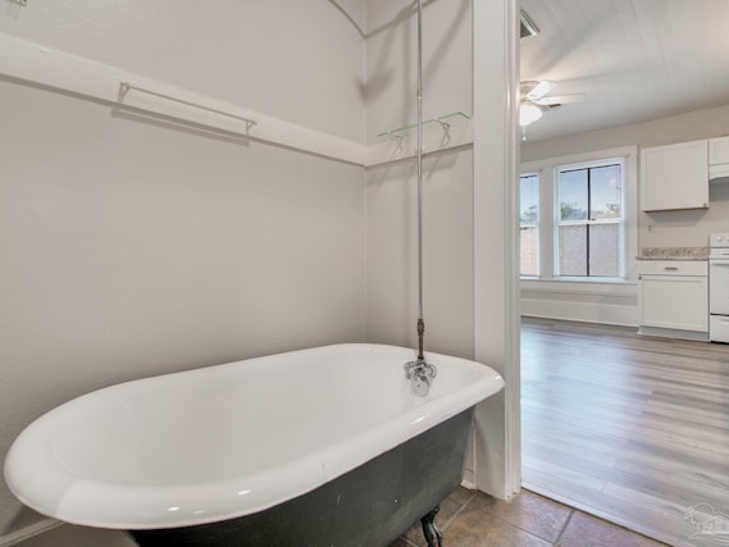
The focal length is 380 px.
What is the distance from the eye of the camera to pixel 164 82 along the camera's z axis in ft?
4.04

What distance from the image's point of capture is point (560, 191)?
5268 mm

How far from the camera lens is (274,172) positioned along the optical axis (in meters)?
1.56

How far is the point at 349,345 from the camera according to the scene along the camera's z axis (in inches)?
62.3

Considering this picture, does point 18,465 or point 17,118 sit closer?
point 18,465

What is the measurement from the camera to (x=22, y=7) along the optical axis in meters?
0.96

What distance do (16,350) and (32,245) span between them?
28 centimetres

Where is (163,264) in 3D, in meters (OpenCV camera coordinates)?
(-0.67, -0.03, 1.24)

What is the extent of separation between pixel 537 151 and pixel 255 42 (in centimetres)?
490

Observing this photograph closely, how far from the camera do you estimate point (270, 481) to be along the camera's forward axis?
593 millimetres

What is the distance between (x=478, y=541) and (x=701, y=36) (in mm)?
3714

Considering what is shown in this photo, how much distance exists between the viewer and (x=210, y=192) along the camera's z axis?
4.46ft

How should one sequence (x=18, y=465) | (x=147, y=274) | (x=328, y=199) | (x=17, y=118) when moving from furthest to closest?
(x=328, y=199) > (x=147, y=274) > (x=17, y=118) > (x=18, y=465)

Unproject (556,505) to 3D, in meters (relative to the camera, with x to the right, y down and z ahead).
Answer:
(0.68, 0.83, 1.40)

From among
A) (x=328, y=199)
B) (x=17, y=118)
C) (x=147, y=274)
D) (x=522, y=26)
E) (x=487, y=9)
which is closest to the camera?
(x=17, y=118)

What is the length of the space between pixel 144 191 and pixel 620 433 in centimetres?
236

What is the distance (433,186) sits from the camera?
1651mm

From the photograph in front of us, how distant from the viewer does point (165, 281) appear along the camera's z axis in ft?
4.10

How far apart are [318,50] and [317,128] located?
359 millimetres

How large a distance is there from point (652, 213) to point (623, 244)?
444 mm

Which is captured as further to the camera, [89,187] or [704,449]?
[704,449]

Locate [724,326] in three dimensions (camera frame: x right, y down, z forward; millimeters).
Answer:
(3397, 497, 3781)
